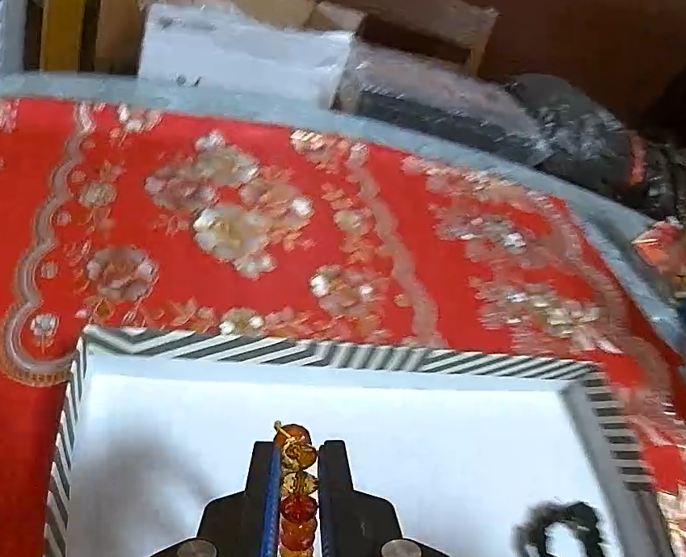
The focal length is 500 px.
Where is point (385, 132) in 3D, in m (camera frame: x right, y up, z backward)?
(0.052, 0.173, -0.573)

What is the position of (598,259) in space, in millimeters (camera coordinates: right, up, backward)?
(306, 29, -541)

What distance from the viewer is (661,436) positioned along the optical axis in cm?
35.5

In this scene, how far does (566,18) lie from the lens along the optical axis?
100.6 centimetres

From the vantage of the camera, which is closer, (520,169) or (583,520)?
(583,520)

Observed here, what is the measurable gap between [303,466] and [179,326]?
175 millimetres

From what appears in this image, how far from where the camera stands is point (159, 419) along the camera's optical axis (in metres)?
0.218

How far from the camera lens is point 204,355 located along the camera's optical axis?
0.755 ft

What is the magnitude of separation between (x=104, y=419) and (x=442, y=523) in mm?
176

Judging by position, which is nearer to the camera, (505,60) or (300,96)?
(300,96)

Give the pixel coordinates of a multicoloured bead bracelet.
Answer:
(293, 529)

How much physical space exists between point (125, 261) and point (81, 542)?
0.179 metres

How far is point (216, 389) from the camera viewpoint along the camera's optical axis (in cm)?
24.1

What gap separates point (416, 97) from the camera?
62.8 centimetres

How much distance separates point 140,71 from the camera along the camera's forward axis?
21.17 inches

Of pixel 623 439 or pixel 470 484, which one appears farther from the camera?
pixel 623 439

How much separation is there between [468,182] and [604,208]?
325 millimetres

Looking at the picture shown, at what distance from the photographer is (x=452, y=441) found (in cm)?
27.1
